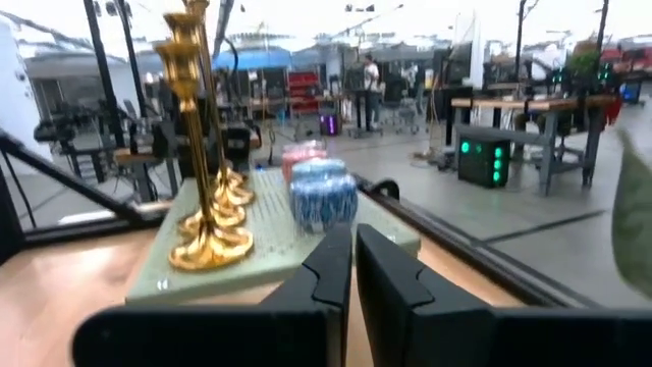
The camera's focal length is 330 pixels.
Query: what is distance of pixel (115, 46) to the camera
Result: 356.2 centimetres
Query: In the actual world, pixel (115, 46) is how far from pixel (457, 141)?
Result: 388.7 centimetres
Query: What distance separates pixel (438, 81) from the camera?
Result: 430.1 centimetres
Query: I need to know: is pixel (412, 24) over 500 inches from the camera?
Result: no
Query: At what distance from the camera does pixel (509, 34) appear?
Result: 384.5 centimetres
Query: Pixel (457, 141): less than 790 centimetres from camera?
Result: yes
